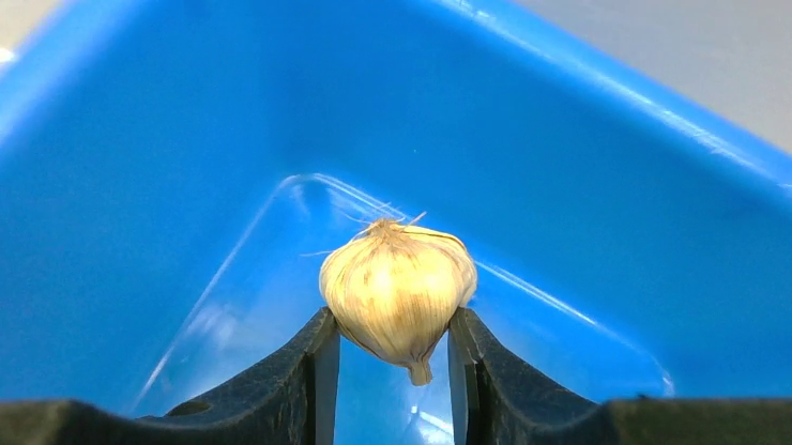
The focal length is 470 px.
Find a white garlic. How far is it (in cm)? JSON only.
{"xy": [400, 275], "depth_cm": 12.6}
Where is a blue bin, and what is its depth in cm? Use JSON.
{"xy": [196, 133], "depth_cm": 17.8}
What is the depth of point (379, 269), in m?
0.13
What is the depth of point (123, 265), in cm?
17.3
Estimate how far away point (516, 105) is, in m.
0.17
